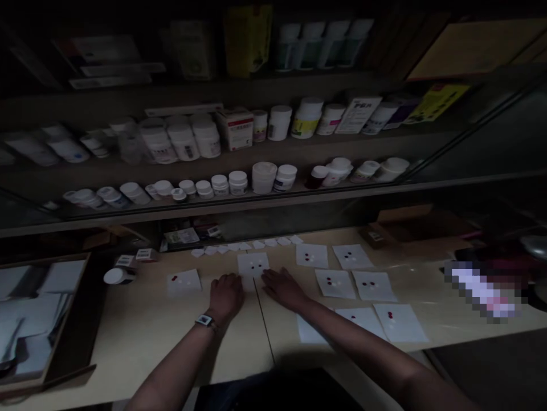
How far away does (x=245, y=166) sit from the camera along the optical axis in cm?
36.8

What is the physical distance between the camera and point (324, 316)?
1.463 feet

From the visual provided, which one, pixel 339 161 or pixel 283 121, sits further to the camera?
pixel 339 161

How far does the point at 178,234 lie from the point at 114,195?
1.044 ft

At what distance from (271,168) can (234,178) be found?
0.257ft

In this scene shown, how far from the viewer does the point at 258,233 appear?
2.149 ft

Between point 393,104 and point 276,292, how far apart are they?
2.016 feet

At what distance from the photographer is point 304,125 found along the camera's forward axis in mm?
345

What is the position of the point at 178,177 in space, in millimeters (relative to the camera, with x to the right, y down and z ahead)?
(-195, -79, 344)

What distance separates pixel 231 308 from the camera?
1.470 feet

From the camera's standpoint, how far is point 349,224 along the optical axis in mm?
725

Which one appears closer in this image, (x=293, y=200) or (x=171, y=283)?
(x=293, y=200)

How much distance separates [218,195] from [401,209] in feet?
1.850

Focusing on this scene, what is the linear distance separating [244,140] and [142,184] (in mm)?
242

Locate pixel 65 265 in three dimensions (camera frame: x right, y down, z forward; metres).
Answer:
(-0.592, 0.230, 0.412)

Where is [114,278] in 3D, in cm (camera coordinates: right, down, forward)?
(-44.4, 27.5, 43.2)

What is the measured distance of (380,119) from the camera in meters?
0.375

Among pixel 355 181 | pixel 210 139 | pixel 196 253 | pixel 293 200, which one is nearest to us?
pixel 210 139

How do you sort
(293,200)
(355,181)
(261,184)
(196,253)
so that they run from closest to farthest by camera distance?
(261,184) → (293,200) → (355,181) → (196,253)

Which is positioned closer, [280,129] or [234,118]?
[234,118]

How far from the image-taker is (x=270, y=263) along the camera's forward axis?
609 mm

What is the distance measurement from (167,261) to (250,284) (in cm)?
28.8

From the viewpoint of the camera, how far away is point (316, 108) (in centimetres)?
32.6
